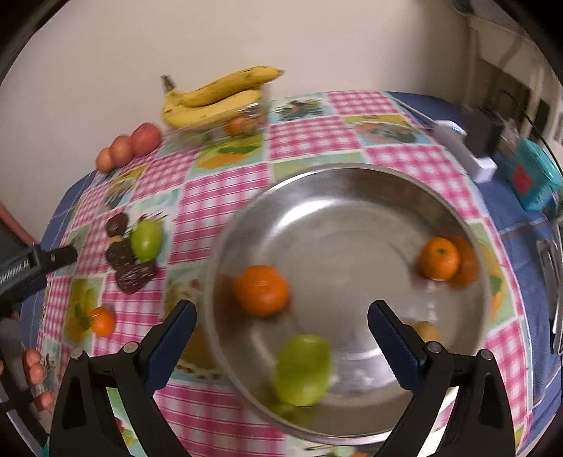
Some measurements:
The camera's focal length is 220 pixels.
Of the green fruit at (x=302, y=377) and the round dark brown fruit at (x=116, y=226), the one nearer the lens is the green fruit.
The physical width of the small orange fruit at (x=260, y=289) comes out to 3.8 cm.
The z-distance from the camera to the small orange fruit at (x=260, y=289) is 15.1 cm.
